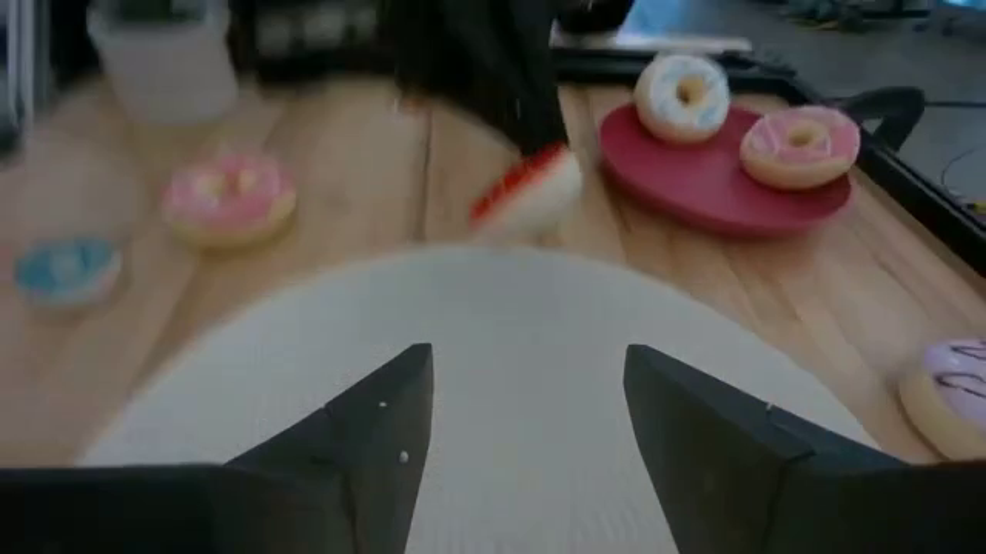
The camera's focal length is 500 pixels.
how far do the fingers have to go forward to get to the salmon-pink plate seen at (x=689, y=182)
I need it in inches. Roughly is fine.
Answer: 12
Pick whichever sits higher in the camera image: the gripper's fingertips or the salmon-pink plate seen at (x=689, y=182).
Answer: The salmon-pink plate seen at (x=689, y=182).
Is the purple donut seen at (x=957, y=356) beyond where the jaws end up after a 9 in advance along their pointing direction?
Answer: No.
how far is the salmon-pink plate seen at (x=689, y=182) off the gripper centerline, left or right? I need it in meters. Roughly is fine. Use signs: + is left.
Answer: -0.15
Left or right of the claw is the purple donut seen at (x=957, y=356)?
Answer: right
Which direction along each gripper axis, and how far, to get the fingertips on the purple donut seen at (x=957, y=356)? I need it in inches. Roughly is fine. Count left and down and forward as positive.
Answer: [-9, 3, 5]
